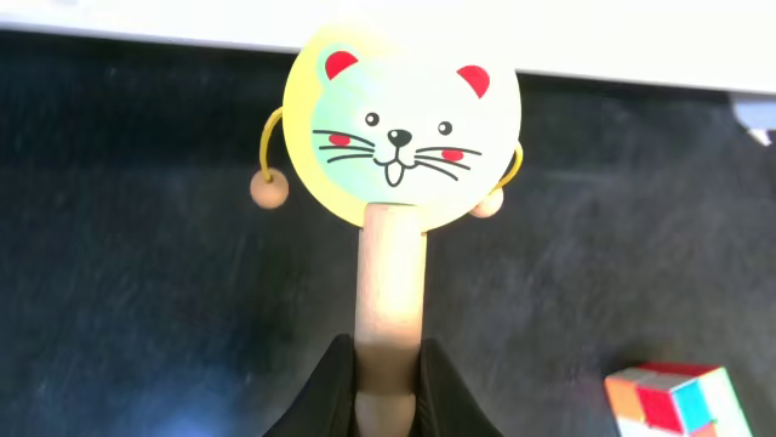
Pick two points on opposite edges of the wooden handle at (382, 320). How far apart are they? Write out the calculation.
Actual span ≈ 1.3 cm
Endpoints: (355, 319), (421, 322)
Apparent span = √((421 − 355)² + (322 − 319)²) = 66 px
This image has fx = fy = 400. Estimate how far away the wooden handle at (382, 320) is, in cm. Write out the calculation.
Depth = focal length × actual span ÷ apparent span = 400 × 1.3 ÷ 66 = 7.9 cm
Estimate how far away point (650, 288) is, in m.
0.313
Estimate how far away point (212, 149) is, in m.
0.236
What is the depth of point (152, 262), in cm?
21.2
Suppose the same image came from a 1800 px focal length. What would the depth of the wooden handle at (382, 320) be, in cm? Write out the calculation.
Depth = focal length × actual span ÷ apparent span = 1800 × 1.3 ÷ 66 = 35.5 cm
